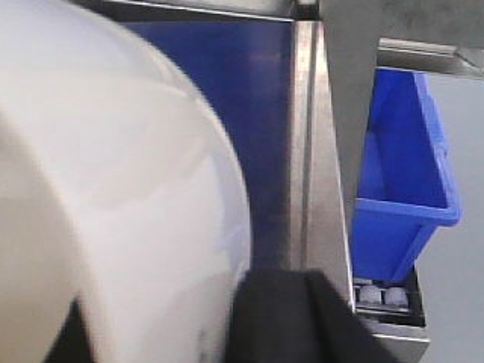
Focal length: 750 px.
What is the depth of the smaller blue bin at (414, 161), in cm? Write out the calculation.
Physical size: about 28.5 cm
Edges: (397, 281), (426, 87)
Apparent size = sqrt((426 - 397)^2 + (281 - 87)^2) = 196 px
Distance from the camera = focal length * physical size / apparent size = 750 * 28.5 / 196 = 109.1 cm
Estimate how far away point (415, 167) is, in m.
1.04
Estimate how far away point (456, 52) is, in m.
0.63
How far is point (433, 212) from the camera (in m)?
0.89
